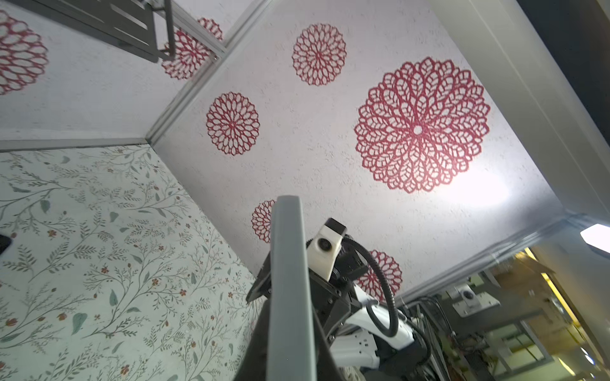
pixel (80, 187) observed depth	51.1 cm
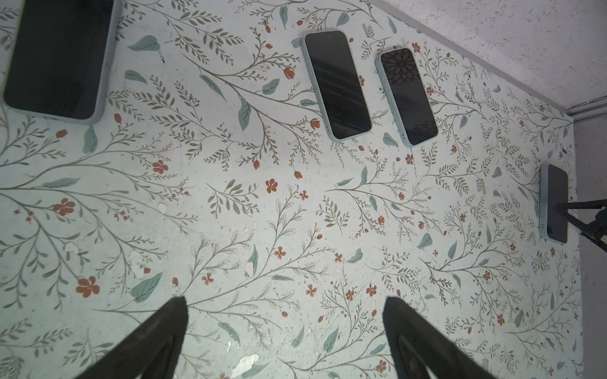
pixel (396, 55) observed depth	34.9 cm
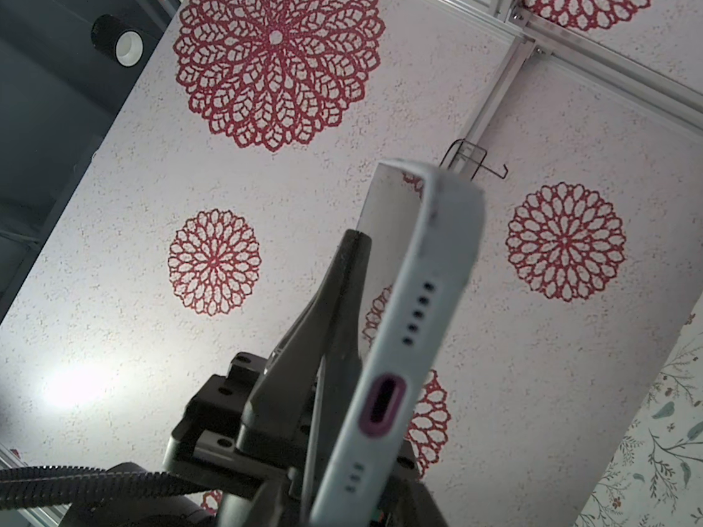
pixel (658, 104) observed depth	62.9 cm
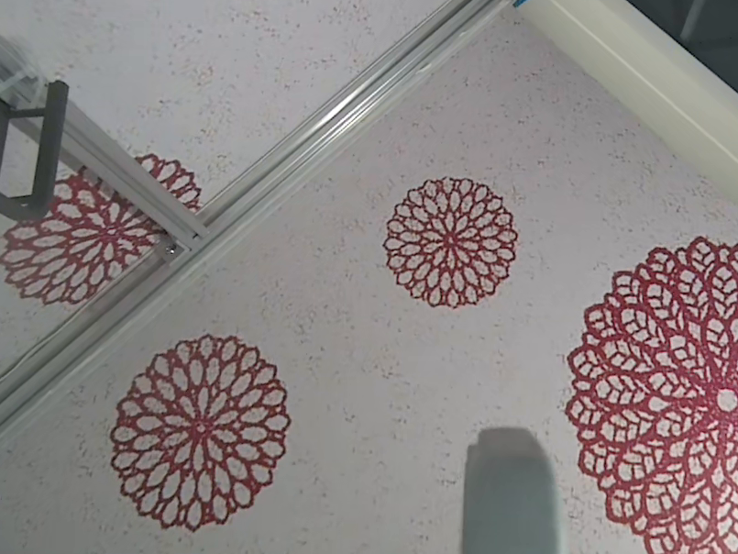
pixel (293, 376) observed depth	78.2 cm
